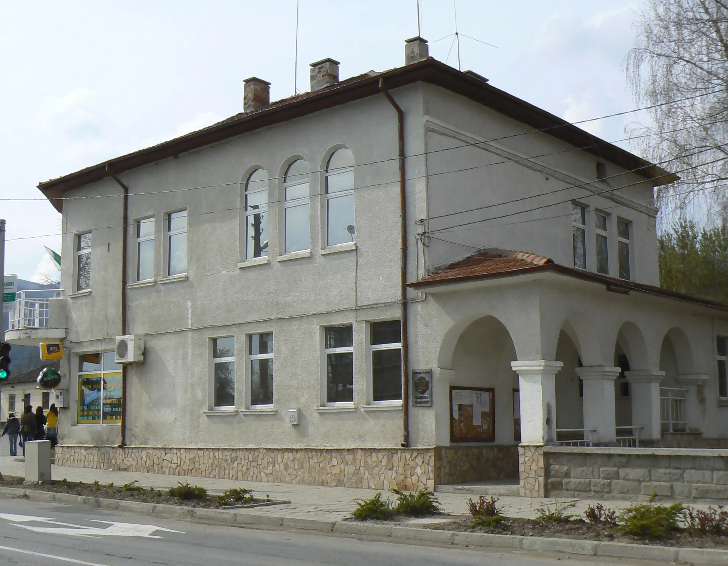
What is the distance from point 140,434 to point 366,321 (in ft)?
24.7

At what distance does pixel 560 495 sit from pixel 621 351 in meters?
7.73

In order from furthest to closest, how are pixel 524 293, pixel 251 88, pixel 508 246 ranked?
pixel 251 88
pixel 508 246
pixel 524 293

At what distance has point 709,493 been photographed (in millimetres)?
12969

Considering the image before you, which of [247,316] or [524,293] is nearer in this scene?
[524,293]

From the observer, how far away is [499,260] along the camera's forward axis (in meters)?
16.2

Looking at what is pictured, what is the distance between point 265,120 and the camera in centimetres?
1966

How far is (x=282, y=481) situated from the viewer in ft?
61.0

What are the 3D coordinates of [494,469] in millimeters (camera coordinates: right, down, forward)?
(2513, 3584, 17306)

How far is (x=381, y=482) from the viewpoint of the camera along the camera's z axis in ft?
55.0

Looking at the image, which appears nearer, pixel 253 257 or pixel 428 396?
pixel 428 396

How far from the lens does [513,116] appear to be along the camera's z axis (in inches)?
770

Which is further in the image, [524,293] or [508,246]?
[508,246]

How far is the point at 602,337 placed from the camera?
672 inches

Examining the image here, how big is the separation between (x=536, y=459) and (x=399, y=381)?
3315 mm

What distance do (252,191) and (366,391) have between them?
5605 mm

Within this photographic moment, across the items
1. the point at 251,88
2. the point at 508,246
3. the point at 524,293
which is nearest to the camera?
the point at 524,293

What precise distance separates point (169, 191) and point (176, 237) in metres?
1.13

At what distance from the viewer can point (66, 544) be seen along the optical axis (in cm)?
1061

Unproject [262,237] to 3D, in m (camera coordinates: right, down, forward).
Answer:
(-2.25, -1.00, 20.02)

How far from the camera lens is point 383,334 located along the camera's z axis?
57.7 feet

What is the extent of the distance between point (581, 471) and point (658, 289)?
5.93 m

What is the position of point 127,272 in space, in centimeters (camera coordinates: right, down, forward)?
(-596, -25, 2271)
